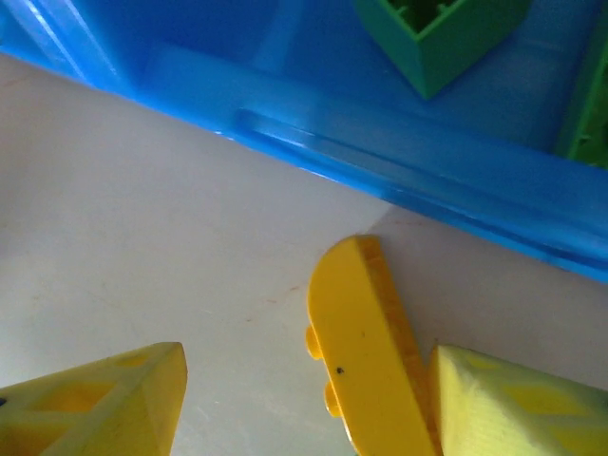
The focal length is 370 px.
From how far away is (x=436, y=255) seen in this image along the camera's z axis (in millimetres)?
115

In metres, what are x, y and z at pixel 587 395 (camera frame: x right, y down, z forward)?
(0.051, 0.030, 0.066)

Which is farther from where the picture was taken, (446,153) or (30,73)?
(30,73)

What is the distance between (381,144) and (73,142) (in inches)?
6.33

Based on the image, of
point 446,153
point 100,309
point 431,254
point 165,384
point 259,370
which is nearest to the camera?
point 446,153

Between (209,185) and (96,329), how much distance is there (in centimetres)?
8.6

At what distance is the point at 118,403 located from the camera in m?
0.063

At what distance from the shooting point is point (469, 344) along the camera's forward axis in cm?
11.2

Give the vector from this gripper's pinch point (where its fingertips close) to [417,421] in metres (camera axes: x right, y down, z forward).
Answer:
(0.031, 0.020, 0.009)

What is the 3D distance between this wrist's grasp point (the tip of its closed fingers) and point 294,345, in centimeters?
3.9

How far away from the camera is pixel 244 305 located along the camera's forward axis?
0.139 m

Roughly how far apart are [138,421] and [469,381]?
0.064 meters

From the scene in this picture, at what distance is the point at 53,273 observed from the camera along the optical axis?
0.575 feet

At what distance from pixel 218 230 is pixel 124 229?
1.85 inches

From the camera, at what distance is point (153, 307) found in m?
0.154

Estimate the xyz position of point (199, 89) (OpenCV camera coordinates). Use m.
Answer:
(-0.022, -0.029, 0.079)

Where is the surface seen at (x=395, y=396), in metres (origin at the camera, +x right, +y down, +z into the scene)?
(0.026, 0.048, 0.105)

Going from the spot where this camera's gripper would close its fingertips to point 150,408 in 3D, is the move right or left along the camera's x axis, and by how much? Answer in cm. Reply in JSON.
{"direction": "left", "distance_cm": 3.2}

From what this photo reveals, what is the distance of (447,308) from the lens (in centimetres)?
11.4

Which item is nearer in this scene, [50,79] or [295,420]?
[295,420]

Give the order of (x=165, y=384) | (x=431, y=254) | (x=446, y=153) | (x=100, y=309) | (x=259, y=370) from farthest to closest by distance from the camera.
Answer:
(x=100, y=309) → (x=259, y=370) → (x=431, y=254) → (x=165, y=384) → (x=446, y=153)

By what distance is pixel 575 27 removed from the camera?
98 mm

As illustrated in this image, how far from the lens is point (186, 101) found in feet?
0.262

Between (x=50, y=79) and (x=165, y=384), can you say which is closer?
(x=165, y=384)

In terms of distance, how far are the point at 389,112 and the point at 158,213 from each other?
0.116 meters

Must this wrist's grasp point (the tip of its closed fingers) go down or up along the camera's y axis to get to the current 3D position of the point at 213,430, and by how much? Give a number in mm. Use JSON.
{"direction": "down", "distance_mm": 45}

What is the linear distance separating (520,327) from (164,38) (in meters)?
0.121
